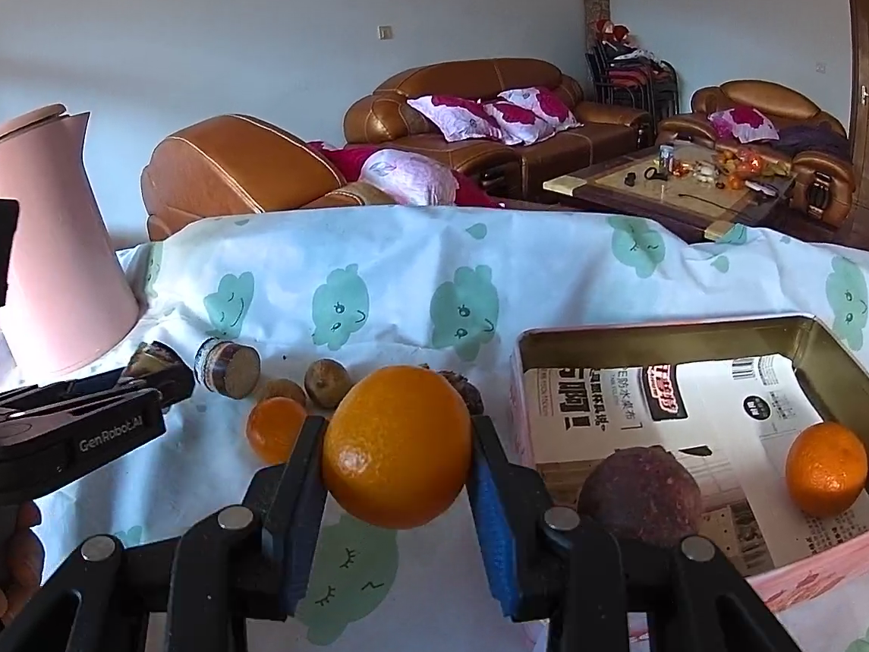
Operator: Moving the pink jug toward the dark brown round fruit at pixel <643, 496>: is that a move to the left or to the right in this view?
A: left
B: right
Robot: B
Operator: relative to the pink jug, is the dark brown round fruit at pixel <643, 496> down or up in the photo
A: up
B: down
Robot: B
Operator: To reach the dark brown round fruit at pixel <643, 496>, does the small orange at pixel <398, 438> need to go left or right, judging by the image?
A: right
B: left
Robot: A
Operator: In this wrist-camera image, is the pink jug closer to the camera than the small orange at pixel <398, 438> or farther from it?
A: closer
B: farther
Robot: B
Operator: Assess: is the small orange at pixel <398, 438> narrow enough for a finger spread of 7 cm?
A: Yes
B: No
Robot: A
